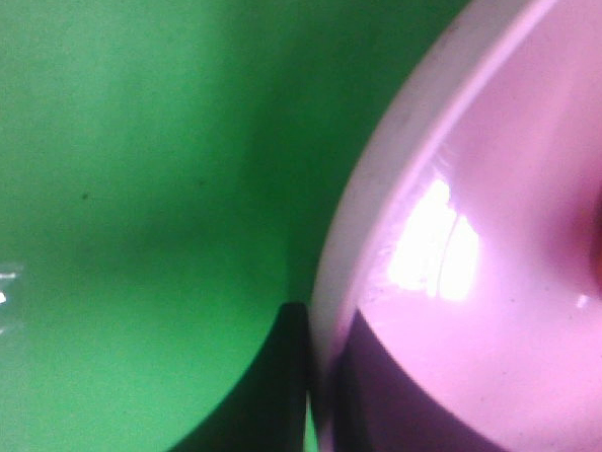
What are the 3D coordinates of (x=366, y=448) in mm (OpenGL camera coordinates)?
(8, -28, -66)

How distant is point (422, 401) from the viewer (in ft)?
0.264

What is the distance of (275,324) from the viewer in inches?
4.08

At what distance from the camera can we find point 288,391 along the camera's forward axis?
0.081 meters

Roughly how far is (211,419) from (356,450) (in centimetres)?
2.0

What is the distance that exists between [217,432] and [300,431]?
11 millimetres

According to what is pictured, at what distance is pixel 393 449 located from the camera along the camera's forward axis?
6.6 centimetres

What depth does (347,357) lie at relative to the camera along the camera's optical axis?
0.299ft

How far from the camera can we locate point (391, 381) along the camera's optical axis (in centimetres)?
8.6

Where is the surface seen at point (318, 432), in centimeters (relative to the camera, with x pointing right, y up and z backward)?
(0.3, -3.8, -9.5)

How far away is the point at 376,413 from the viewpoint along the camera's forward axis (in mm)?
75

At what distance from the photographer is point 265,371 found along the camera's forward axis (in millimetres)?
86
